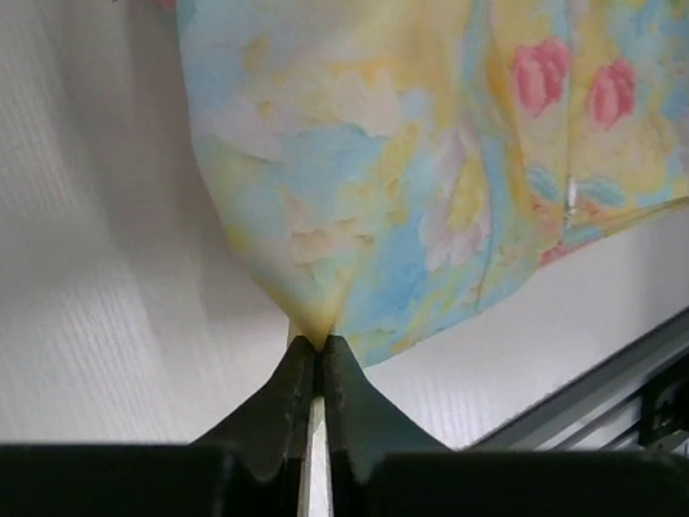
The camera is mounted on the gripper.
Operator: Which object lies further away from the lens, the surface at column 294, row 306 or the surface at column 480, row 36?
Robot: the surface at column 480, row 36
Operator: Is the surface at column 88, row 401 less than 0.12 metres from the camera?
Robot: nope
Operator: Distance, the surface at column 555, row 311 to the surface at column 294, row 306?
Robot: ~0.20 metres
Operator: distance from the surface at column 480, row 36 to the surface at column 607, row 425?
Robot: ~0.27 metres
